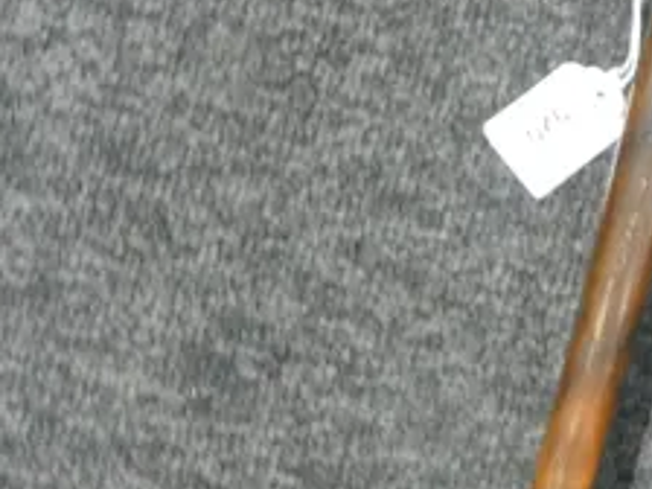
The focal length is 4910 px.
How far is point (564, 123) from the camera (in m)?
1.47
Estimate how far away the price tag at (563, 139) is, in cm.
147.3
